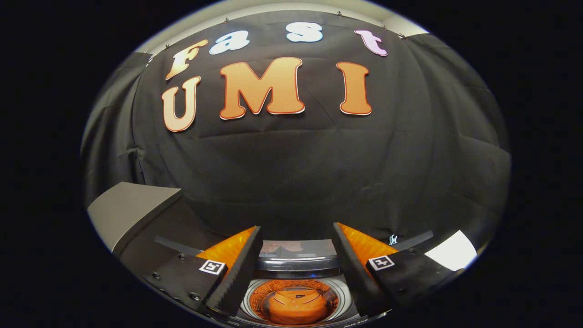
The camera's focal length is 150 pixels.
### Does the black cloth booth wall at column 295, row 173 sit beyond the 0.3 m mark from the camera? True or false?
True.

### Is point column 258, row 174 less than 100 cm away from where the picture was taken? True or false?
True.

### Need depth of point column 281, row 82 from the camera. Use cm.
53.4 cm.

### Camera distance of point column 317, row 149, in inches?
25.7 in.

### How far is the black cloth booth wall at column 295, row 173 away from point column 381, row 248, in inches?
23.8 in.

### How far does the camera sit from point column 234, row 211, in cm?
73.9 cm.

